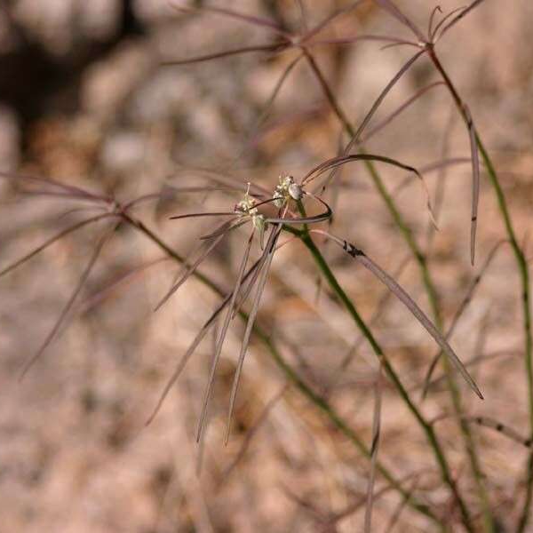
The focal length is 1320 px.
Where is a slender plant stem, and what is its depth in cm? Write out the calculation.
Location: (297, 380)
Edge pixels: (126, 215), (438, 524)
Apparent span = √((438 - 126)² + (524 - 215)²) = 439 px
Real span ≈ 13.6 cm
Distance = focal length × real span / apparent span = 1320 × 13.6 / 439 = 40.9 cm
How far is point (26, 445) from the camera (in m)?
0.56
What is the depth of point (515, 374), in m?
0.53
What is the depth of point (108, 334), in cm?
61.2
